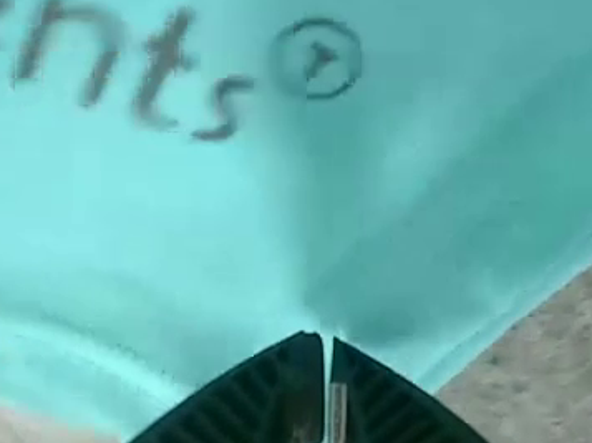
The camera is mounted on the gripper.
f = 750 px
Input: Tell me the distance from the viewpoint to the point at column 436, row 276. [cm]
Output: 14.3 cm
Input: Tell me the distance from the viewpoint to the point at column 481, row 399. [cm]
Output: 17.8 cm
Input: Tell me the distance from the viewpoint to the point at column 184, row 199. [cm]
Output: 14.0 cm
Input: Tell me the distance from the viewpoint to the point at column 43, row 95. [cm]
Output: 13.5 cm
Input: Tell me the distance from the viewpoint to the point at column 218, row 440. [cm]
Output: 10.4 cm
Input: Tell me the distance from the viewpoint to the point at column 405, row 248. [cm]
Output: 14.1 cm
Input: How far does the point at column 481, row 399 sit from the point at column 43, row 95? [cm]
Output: 11.7 cm
